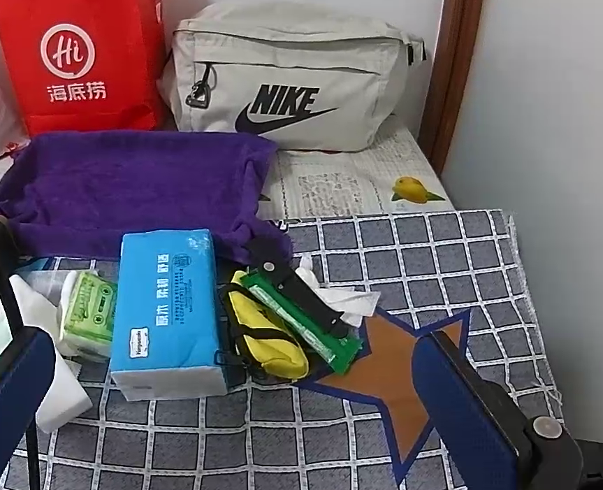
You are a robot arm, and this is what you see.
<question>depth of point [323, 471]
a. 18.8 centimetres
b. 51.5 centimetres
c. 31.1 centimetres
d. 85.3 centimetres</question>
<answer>c</answer>
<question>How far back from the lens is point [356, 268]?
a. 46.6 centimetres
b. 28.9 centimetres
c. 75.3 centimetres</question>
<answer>a</answer>
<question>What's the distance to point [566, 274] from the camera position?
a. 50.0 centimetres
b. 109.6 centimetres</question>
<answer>a</answer>
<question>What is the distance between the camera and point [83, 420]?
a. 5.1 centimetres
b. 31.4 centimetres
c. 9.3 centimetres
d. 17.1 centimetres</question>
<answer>b</answer>
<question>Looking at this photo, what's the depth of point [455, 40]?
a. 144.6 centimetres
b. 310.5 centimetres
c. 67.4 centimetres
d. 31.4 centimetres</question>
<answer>c</answer>
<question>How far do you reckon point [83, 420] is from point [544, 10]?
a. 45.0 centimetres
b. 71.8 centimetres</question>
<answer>b</answer>
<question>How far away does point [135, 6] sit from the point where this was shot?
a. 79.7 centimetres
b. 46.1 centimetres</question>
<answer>b</answer>
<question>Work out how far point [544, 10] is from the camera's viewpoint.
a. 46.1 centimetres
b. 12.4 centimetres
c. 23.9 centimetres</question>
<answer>a</answer>
